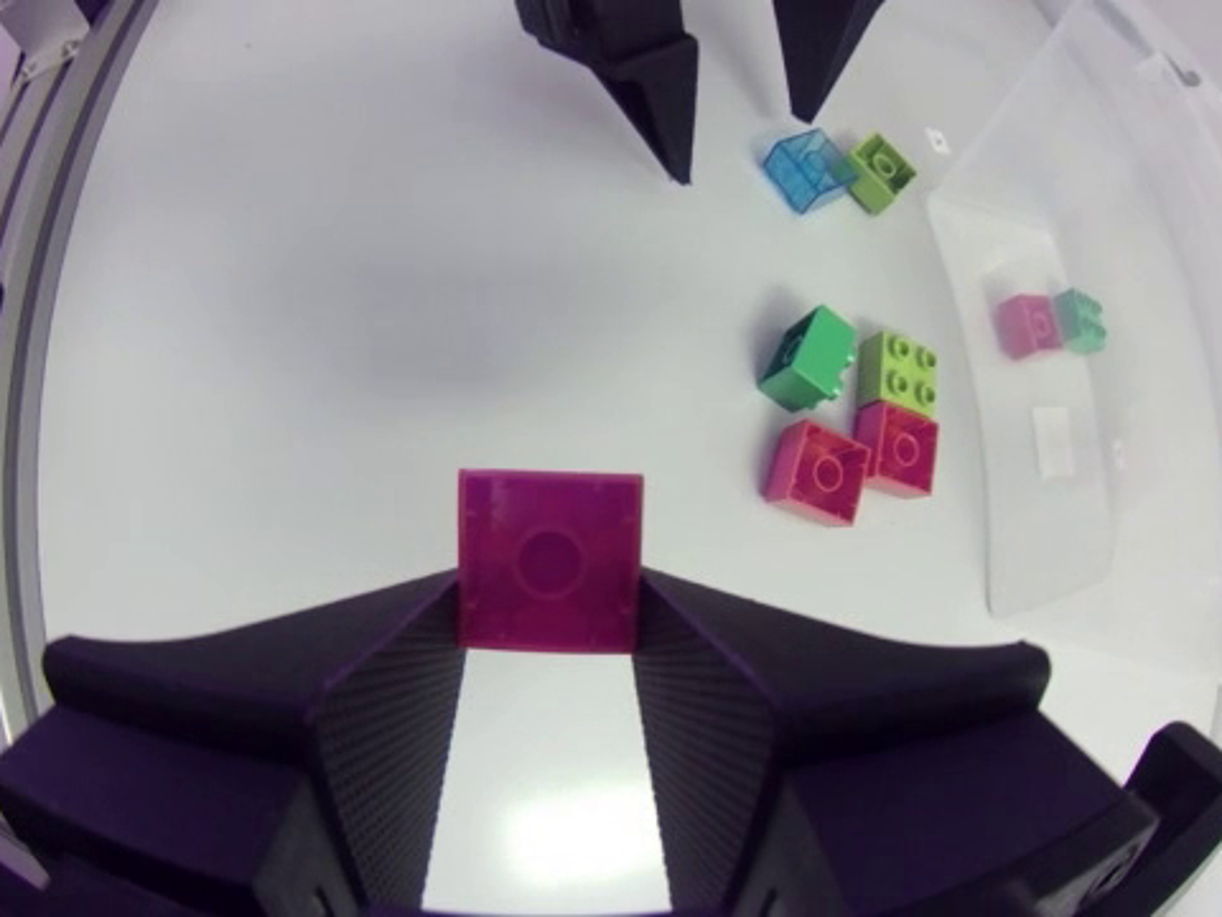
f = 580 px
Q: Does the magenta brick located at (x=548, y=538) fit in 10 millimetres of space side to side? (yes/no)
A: No
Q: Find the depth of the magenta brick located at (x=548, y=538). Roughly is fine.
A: 4 inches
